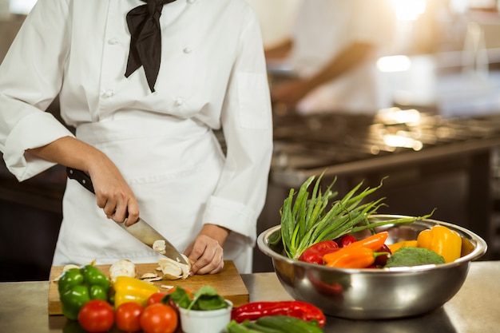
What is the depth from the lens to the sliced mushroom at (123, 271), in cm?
206.0
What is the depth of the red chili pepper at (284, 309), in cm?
186.3
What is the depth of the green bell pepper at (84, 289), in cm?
191.2
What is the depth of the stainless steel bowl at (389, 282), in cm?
191.7
